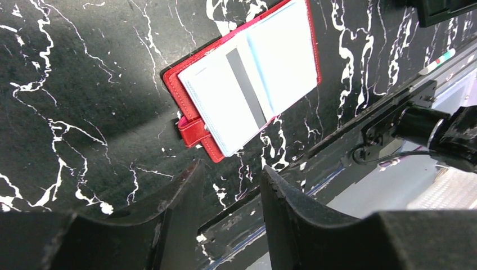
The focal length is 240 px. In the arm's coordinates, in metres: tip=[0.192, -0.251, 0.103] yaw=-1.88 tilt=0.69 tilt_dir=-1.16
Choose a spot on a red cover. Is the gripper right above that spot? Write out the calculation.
Red cover: pixel (191, 125)
Spot straight below the gripper: (184, 125)
Error right in the image ≈ 0.007 m
Error up in the image ≈ -0.002 m
Image right, in the arm's axes = (cos(yaw), sin(yaw)) = (cos(-1.88), sin(-1.88)) = (-0.304, -0.953)
Image up, in the arm's axes = (-sin(yaw), cos(yaw)) = (0.953, -0.304)
Move = error right × image right + error up × image up = 0.007 × (-0.304, -0.953) + (-0.002) × (0.953, -0.304) = (-0.004, -0.006) m
New position = tip + move = (0.192, -0.251) + (-0.004, -0.006) = (0.188, -0.257) m
Length of the move = √((-0.004)² + (-0.006)²) = 0.007 m
Lined up (within 0.02 m)? 0.007 < 0.02, so yes
